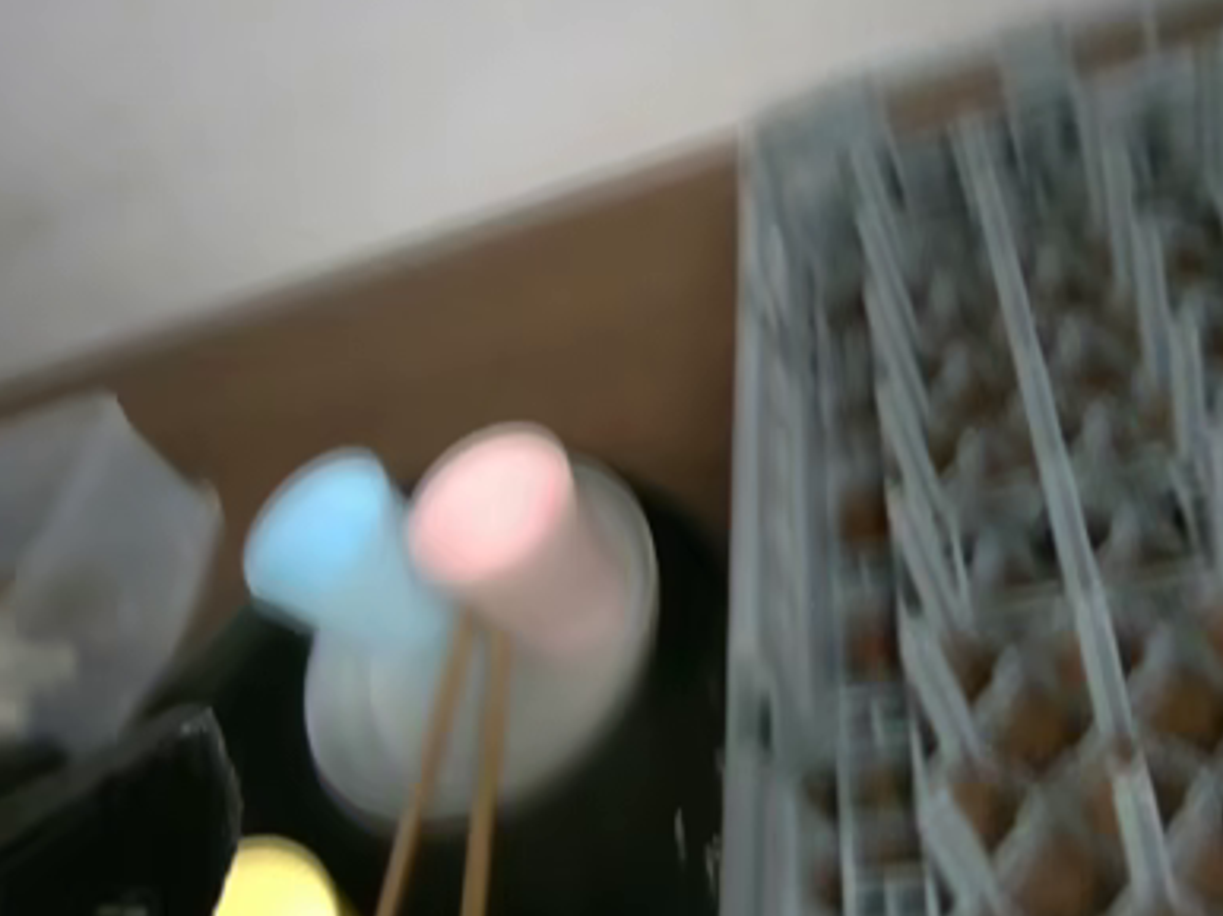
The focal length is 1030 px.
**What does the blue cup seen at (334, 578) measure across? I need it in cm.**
6.3

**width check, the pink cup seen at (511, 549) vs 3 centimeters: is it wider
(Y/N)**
Y

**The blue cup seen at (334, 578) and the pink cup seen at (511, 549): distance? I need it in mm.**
89

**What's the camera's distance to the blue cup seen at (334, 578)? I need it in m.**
0.445

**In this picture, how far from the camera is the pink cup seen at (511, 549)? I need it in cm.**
41.7

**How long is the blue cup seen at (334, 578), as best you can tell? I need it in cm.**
9.1

